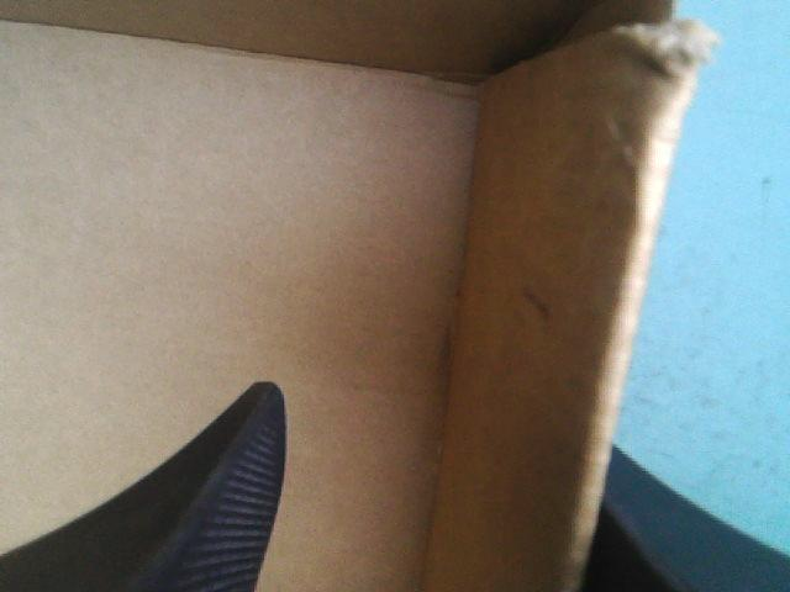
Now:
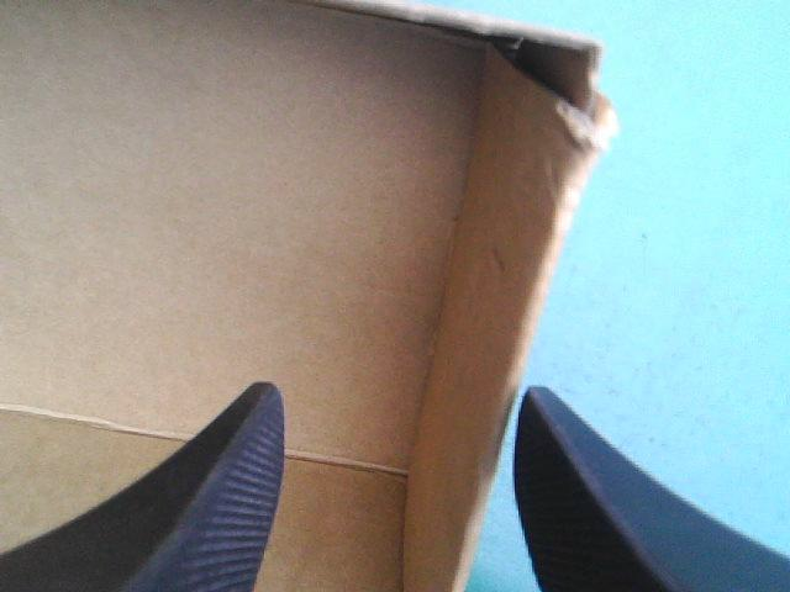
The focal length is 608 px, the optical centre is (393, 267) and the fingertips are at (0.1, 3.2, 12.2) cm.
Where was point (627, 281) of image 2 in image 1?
[736, 248]
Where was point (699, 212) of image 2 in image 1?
out of view
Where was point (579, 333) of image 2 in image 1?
[663, 323]
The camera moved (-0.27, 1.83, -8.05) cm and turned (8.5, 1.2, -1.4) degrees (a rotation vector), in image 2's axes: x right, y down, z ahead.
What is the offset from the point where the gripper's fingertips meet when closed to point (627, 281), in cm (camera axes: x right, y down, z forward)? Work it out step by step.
In image 1: (736, 248)
Lens distortion: small
With the camera's turn undone = (736, 248) rotated by (-8.5, -1.2, 1.4) degrees = (721, 346)
Parallax in x = 721 - 627 = 94 px
Pixels from centre = 721 - 393 = 328 px
Depth = (focal length * move right - pixels from centre * move ahead) / parallax = (608 * (-0.27) - 328 * (-8.05)) / 94 = (-164.16 - (-2640.4)) / 94 = 2476.24 / 94 = 26.3 cm
Right of the camera = (x - centre x) * depth / focal length = (627 - 393) * 26.3 / 608 = 10.1 cm
Down from the camera = (y - centre y) * depth / focal length = (281 - 267) * 26.3 / 608 = 0.6 cm
From the fingertips = (right, down, depth) - fingertips = (10.1, 0.6, 26.3) - (0.1, 3.2, 12.2) = (10.0, -2.6, 14.1) cm
Between the fingers? no
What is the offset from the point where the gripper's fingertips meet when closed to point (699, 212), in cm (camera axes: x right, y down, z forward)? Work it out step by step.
In image 1: out of view, so can't triangulate
Estimated depth ~ 27.0 cm
Right of the camera ~ 13.4 cm
Down from the camera ~ -2.4 cm
From the fingertips = (right, down, depth) - fingertips = (13.4, -2.4, 27.0) - (0.1, 3.2, 12.2) = (13.3, -5.6, 14.8) cm
Between the fingers? no
